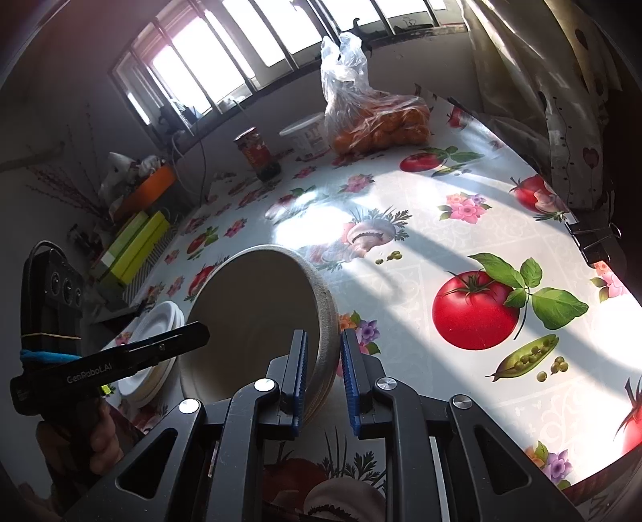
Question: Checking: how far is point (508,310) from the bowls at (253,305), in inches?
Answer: 7.7 in

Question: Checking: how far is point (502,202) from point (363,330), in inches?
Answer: 7.8 in

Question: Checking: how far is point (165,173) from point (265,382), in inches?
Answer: 36.1 in

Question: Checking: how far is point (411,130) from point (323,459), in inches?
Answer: 17.9 in

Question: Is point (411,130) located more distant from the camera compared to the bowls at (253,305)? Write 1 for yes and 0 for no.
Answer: 1

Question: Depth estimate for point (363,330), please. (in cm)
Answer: 19.1 cm

